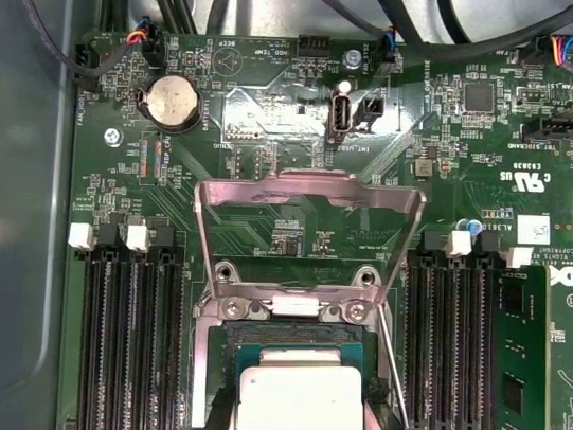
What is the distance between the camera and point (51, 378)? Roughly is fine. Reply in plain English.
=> The range from the camera to point (51, 378) is 16 cm.
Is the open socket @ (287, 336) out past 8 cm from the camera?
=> yes
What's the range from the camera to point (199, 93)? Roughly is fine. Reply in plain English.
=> Relative to the camera, point (199, 93) sits at a depth of 17 cm.
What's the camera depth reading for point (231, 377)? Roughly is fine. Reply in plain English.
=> The z-distance from the camera to point (231, 377) is 16 cm.
